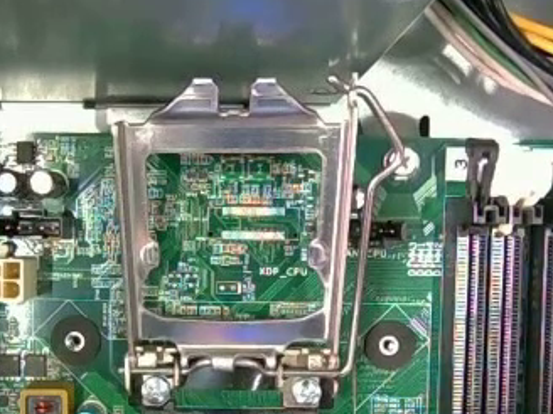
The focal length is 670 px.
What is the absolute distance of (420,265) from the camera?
16.2 cm

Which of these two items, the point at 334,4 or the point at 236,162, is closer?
the point at 334,4

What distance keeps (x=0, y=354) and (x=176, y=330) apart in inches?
1.68

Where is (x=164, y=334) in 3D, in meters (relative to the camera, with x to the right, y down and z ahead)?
(-0.026, 0.029, 0.151)

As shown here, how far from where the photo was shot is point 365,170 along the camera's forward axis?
16.0cm

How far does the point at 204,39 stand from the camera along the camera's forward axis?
0.374ft

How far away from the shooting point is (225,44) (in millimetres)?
116

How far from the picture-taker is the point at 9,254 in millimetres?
151

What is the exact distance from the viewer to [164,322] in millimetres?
152

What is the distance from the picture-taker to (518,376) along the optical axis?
16.1 centimetres

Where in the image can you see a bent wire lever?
[359, 244]

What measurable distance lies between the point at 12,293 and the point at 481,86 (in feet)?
0.402

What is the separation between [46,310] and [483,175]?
0.105 metres

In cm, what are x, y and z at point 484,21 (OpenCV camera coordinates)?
(4.3, -3.8, 14.8)

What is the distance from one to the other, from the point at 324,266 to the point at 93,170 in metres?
0.058

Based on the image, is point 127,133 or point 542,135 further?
point 542,135

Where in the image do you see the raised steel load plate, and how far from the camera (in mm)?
(236, 335), 153 mm

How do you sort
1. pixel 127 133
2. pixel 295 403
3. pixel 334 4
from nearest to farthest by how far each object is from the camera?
pixel 334 4, pixel 127 133, pixel 295 403

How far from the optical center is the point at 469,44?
0.157 meters
